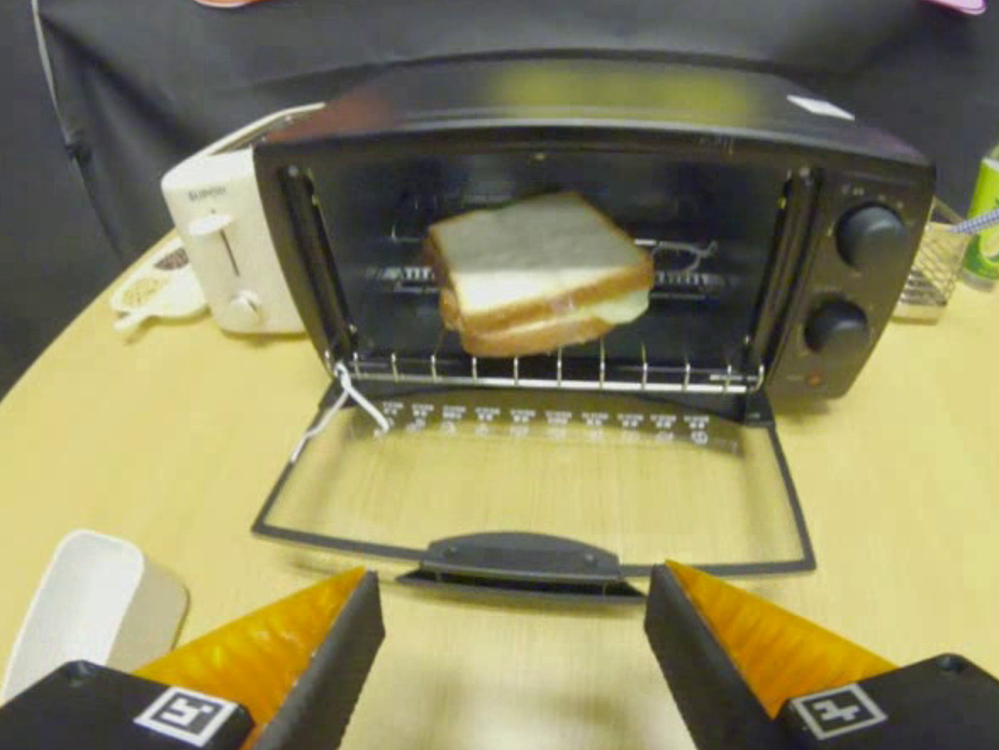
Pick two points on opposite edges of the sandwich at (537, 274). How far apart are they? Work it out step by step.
Real size: about 10.3 cm
Edge pixels: (442, 299), (641, 249)
Size in pixels = sqrt((641 - 442)^2 + (299 - 249)^2) = 205 px
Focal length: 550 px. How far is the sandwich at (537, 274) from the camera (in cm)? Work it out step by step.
Distance from the camera = focal length * real size / size in pixels = 550 * 10.3 / 205 = 27.6 cm
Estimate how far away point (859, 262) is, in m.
0.217
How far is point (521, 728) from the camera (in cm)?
17.8
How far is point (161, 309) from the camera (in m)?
0.426
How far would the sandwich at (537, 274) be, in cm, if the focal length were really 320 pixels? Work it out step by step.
Distance from the camera = focal length * real size / size in pixels = 320 * 10.3 / 205 = 16.1 cm
